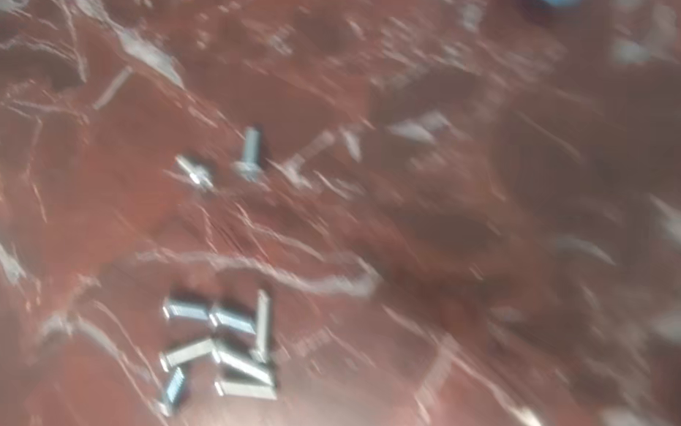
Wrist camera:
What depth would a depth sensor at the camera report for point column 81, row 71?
0.192m
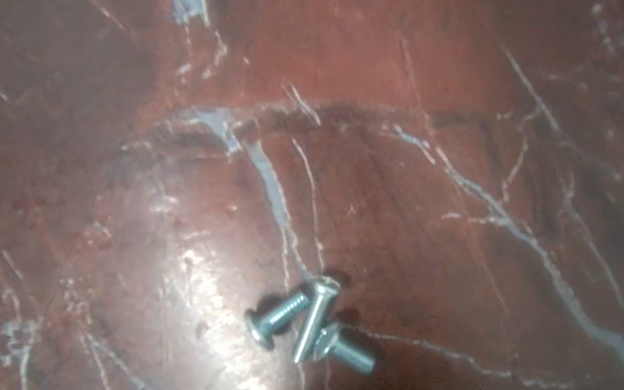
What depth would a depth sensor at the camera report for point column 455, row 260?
0.089m
